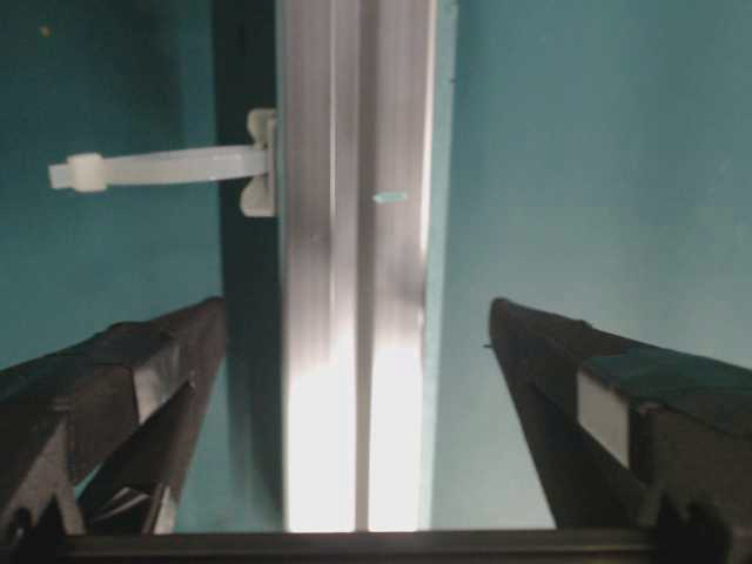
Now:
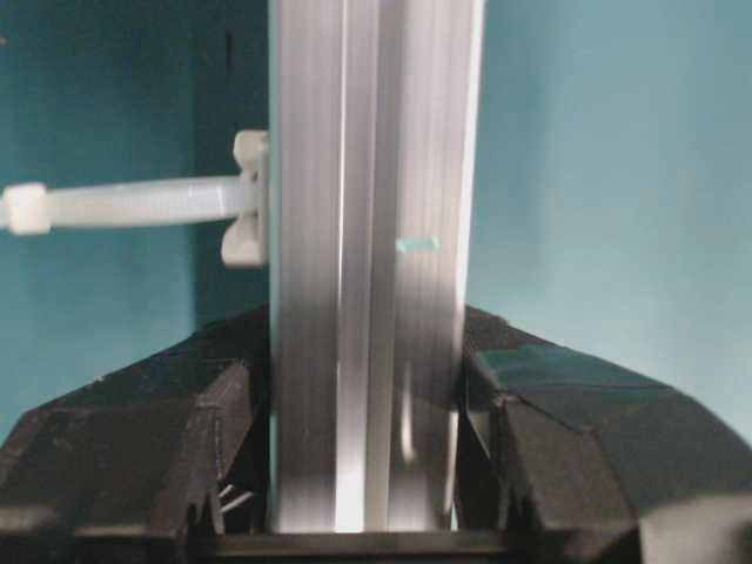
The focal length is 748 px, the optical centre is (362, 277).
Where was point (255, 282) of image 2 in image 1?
[267, 240]
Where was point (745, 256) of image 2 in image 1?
[699, 214]
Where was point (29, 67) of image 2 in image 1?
[68, 53]
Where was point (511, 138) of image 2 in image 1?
[491, 111]
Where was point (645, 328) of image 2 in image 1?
[612, 279]
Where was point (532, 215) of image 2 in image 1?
[511, 179]
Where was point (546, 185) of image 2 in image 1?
[523, 152]
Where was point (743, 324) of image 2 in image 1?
[698, 275]
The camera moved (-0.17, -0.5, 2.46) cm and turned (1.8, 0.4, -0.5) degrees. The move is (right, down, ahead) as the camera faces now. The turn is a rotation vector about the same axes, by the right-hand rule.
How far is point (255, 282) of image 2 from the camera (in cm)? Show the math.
In image 1: (267, 240)
Lens distortion: small
With the camera's turn undone = (267, 240) rotated by (-1.8, -0.4, 0.5) degrees = (262, 263)
Disparity in y = 263 − 282 = -19 px
Pixels from centre = 263 − 277 = -14 px
Depth = (focal length × move down − pixels from centre × move ahead) ÷ disparity = (748 × (-0.5) − (-14) × 2.46) ÷ (-19) = (-374 − (-34.44)) ÷ (-19) = -339.56 ÷ (-19) = 17.9 cm
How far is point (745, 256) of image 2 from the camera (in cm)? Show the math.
In image 1: (699, 214)
Lens distortion: small
With the camera's turn undone = (699, 214) rotated by (-1.8, -0.4, 0.5) degrees = (692, 241)
Disparity in x = 692 − 745 = -53 px
Pixels from centre = 692 − 362 = 330 px
Depth = (focal length × move right − pixels from centre × move ahead) ÷ disparity = (748 × (-0.17) − 330 × 2.46) ÷ (-53) = (-127.16 − 811.8) ÷ (-53) = -938.96 ÷ (-53) = 17.7 cm
